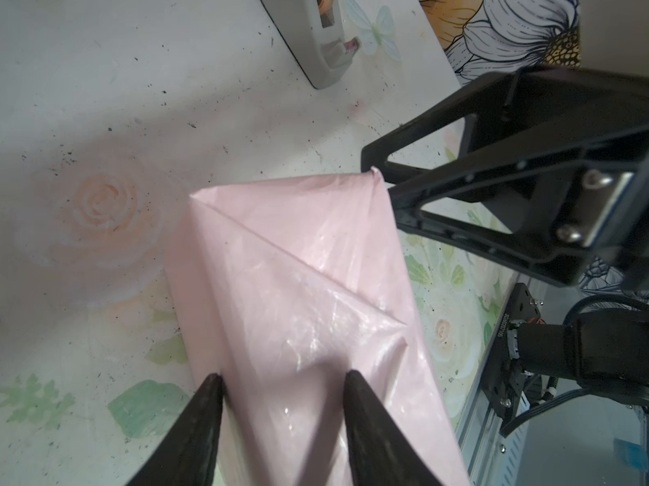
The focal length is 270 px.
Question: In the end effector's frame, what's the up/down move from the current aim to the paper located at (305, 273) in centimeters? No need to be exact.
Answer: 4 cm up

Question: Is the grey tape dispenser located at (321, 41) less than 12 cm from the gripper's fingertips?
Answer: No

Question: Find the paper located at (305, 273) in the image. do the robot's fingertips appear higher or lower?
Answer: Lower

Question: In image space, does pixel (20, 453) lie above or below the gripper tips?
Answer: Below

